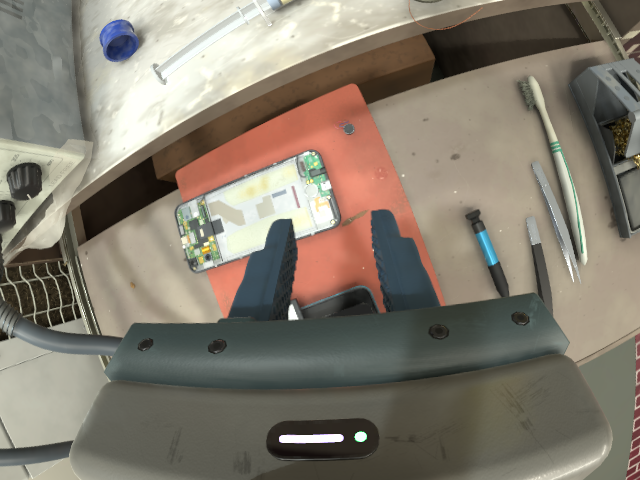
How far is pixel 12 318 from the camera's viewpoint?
0.17 meters

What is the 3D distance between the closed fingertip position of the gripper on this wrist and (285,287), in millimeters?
48

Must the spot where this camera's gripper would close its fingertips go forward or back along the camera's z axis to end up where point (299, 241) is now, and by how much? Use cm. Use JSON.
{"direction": "forward", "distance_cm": 13.5}

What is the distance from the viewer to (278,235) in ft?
0.47

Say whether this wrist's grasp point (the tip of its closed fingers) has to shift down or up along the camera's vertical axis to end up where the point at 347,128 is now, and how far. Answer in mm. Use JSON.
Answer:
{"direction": "up", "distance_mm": 94}

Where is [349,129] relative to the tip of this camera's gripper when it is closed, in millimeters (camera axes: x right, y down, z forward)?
(19, -93, 117)

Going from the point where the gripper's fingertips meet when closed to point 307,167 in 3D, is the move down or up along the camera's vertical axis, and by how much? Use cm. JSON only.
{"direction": "up", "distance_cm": 6.0}

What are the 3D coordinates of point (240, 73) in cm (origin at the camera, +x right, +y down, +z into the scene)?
(-4.6, -9.6, 17.2)

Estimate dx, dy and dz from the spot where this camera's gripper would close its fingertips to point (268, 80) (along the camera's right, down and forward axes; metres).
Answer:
(-0.036, -0.087, 0.010)

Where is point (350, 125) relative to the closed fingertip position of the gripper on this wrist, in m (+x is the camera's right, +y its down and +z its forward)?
(0.020, -0.097, 0.117)

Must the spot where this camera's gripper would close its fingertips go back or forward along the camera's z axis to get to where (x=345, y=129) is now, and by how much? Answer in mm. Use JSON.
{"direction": "forward", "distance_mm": 118}

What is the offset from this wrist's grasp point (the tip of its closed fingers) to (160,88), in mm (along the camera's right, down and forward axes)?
(-111, -95, 21)

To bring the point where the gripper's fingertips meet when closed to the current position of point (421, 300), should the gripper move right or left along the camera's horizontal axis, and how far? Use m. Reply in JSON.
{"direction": "right", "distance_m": 0.024}

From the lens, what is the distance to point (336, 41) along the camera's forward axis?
16.0 cm

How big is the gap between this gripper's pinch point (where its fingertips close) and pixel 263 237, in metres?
0.15

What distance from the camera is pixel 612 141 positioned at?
0.20m

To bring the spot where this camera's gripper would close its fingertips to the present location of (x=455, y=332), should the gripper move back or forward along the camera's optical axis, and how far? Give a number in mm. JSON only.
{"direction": "back", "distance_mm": 97}
